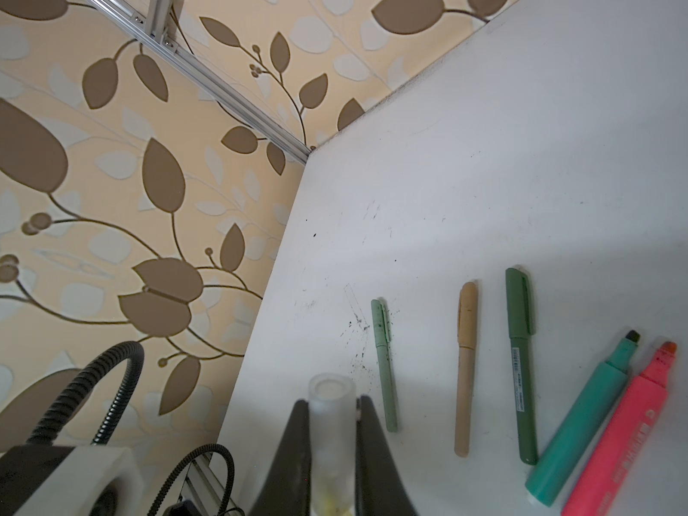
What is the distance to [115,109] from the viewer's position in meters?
0.54

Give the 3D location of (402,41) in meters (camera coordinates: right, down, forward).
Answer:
(0.103, -0.361, 0.518)

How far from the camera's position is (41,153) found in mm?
464

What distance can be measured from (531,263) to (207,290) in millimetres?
597

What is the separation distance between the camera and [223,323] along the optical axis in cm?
64.5

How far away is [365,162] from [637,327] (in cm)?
43.3

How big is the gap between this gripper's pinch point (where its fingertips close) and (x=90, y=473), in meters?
0.09

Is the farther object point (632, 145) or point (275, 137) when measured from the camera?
point (275, 137)

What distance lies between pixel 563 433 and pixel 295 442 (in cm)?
22.0

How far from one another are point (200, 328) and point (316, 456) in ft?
2.06

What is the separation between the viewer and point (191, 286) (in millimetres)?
607

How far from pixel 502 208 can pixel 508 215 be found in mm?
11

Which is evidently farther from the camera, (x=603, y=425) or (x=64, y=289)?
(x=64, y=289)

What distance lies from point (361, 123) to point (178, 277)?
49.5 centimetres

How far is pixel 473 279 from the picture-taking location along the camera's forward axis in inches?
11.72

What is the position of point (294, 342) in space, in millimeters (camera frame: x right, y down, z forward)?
(-83, 130, 480)

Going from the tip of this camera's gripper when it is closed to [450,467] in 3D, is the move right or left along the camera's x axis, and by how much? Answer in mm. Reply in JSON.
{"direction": "right", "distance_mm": 92}

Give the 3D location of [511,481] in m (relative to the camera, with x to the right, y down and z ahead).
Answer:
(0.118, 0.149, 0.217)

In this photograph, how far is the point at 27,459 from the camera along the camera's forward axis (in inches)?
3.98

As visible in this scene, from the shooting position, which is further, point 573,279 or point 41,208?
point 41,208

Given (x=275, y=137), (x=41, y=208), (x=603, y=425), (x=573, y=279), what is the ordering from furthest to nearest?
(x=275, y=137), (x=41, y=208), (x=573, y=279), (x=603, y=425)

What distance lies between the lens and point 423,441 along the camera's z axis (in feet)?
0.89

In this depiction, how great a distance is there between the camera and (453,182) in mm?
368

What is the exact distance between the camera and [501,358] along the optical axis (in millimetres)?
252

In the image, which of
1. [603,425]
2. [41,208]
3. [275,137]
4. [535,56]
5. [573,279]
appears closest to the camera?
[603,425]

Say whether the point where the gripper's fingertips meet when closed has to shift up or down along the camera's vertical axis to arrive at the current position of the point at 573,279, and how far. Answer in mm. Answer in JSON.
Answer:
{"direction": "up", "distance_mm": 33}

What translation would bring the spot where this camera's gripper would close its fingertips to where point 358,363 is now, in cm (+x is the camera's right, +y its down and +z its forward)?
(2.2, 7.2, 26.5)
